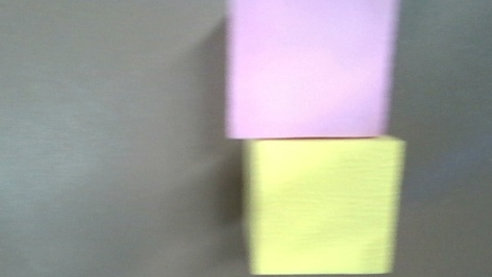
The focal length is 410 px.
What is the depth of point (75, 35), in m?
0.21
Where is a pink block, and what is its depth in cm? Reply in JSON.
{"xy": [310, 59], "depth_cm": 15.9}
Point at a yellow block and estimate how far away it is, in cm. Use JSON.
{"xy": [322, 204], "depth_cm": 17.0}
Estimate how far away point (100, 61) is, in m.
0.22
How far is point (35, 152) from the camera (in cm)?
23.1
